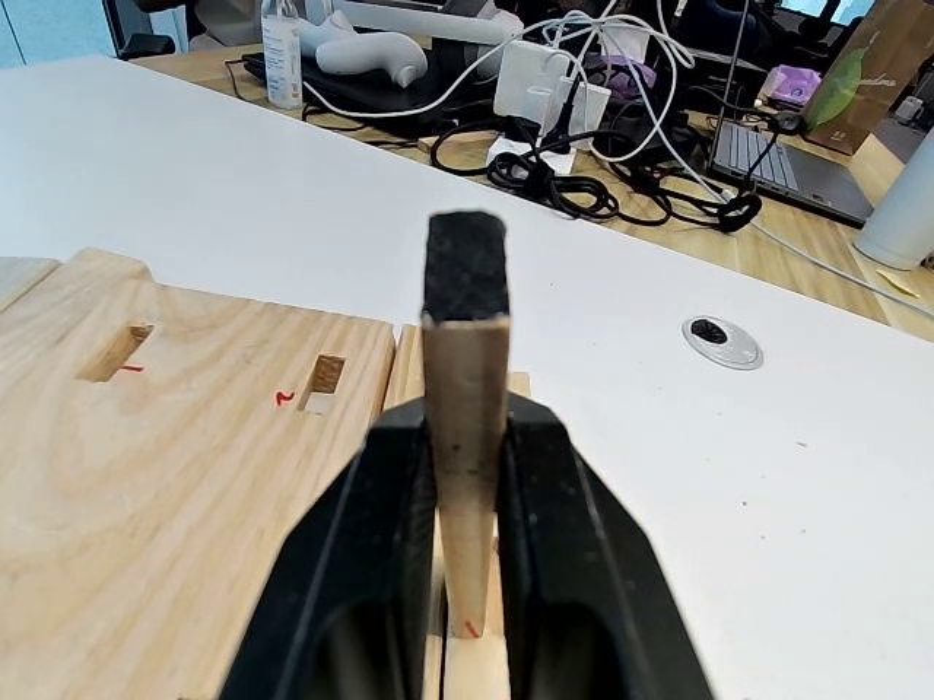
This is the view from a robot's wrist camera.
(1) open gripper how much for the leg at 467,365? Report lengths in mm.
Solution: Approx. 13 mm.
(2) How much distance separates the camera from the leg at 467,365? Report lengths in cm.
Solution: Approx. 7 cm.
